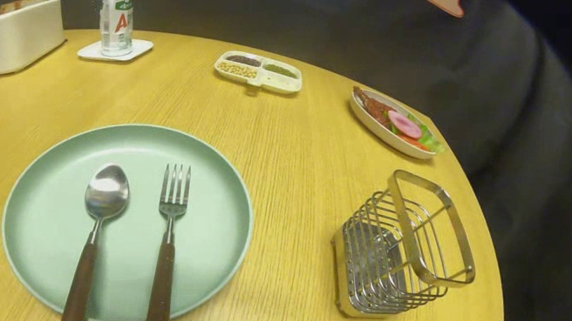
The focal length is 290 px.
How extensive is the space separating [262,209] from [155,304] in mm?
156

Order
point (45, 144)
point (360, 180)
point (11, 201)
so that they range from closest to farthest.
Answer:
point (11, 201), point (45, 144), point (360, 180)

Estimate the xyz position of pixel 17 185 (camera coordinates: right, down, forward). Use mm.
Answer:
(-216, 9, 158)

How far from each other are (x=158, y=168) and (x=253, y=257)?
13.4 centimetres

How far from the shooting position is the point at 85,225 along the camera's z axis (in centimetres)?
18.5

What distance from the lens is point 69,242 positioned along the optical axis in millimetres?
167

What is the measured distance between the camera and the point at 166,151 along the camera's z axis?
0.902 ft

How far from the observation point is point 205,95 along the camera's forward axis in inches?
16.38

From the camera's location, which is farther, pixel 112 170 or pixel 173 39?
pixel 173 39

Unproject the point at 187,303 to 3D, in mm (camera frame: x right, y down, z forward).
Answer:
(-61, 109, 159)

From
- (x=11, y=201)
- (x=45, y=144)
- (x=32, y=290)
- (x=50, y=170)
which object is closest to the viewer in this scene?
(x=32, y=290)

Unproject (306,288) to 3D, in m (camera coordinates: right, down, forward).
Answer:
(0.024, 0.122, 0.224)

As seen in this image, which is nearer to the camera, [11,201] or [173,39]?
[11,201]

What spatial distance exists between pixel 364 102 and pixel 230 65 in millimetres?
249

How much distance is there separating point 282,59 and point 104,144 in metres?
0.517

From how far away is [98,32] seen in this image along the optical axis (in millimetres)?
581

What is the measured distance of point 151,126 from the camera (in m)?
0.269

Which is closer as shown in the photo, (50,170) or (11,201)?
(11,201)

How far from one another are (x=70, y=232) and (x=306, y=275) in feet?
0.686

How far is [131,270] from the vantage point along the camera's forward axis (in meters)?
0.174

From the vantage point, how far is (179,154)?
0.276m

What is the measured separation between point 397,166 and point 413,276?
0.678 ft

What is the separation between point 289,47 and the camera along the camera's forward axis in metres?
0.663
